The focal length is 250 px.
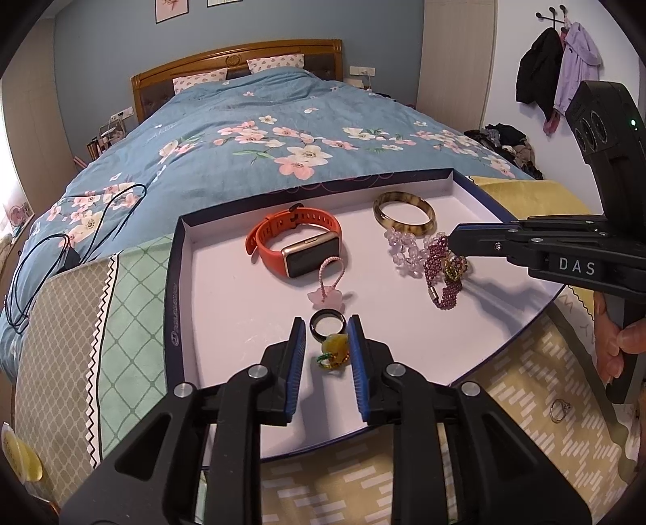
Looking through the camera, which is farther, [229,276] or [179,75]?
[179,75]

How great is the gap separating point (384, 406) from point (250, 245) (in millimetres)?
151

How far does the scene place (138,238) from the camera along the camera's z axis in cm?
30.0

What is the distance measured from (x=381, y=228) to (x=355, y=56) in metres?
2.319

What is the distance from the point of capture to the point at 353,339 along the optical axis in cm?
10.0

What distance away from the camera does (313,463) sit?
9.4cm

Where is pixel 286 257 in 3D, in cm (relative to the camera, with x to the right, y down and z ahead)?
(-2.6, -0.2, 16.0)

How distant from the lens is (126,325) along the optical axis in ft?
0.460

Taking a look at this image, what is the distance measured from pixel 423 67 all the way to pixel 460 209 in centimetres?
255.2

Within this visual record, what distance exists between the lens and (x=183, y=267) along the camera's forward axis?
6.51 inches

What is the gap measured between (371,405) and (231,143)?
55.5cm

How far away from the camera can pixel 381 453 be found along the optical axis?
3.80 inches

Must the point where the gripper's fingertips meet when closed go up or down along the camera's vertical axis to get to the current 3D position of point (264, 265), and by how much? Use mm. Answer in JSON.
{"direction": "up", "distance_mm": 31}

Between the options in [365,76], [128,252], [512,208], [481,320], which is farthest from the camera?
[365,76]

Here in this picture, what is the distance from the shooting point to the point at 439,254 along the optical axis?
179 mm

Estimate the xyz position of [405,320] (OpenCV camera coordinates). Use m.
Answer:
(0.052, 0.039, 0.153)

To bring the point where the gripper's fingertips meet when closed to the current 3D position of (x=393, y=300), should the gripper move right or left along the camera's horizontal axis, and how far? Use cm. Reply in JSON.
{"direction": "right", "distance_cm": 4.6}

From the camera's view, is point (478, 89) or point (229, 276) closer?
point (229, 276)

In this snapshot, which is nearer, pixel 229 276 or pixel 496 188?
pixel 229 276

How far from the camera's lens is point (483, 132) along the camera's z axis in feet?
4.150

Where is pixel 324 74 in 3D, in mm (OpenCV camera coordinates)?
(-12, -1531, 1634)

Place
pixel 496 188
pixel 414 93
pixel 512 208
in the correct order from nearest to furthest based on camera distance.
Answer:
pixel 512 208, pixel 496 188, pixel 414 93

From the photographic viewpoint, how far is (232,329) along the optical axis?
14.6cm

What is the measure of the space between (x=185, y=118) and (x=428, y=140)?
2.949 feet

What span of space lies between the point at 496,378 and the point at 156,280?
26.4 cm

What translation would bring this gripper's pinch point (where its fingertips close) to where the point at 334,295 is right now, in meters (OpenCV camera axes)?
(0.006, -0.012, 0.027)

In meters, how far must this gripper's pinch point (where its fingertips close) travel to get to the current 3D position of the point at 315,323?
0.021
